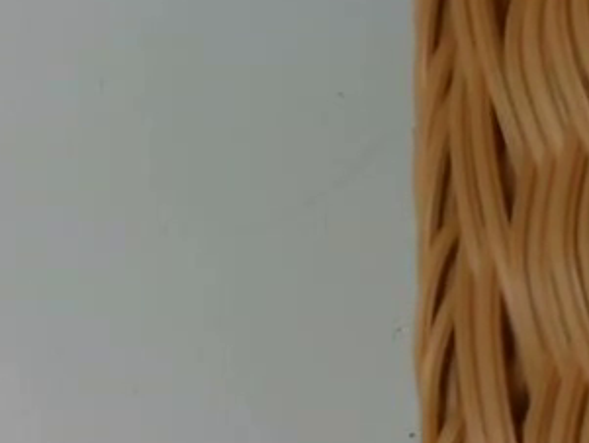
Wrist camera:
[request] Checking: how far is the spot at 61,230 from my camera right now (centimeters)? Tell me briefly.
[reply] It's 27.7 cm away.
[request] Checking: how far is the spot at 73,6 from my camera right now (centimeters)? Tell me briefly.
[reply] It's 28.6 cm away.
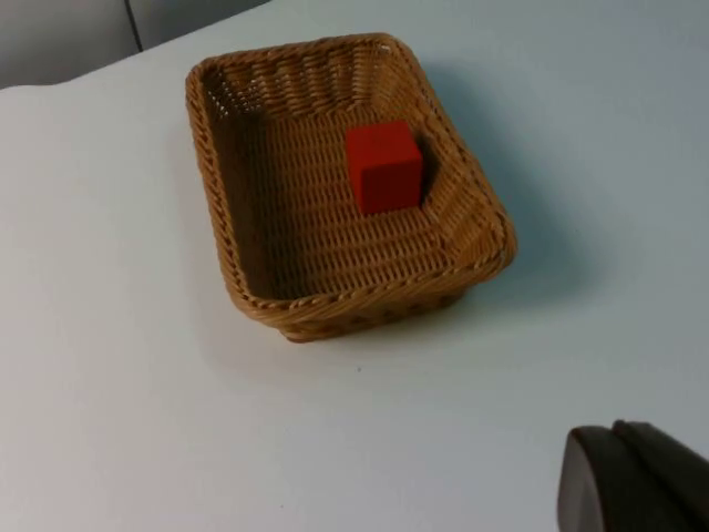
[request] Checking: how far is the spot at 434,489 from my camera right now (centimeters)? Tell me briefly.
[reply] It's 42.2 cm away.
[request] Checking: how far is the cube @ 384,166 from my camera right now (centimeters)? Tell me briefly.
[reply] It's 52.8 cm away.
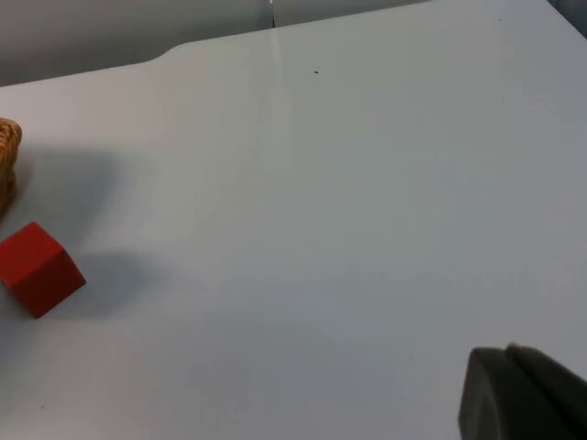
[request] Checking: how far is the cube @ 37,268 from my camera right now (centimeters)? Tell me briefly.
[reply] It's 44.6 cm away.
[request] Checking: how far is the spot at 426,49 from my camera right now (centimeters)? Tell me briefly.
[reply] It's 68.2 cm away.
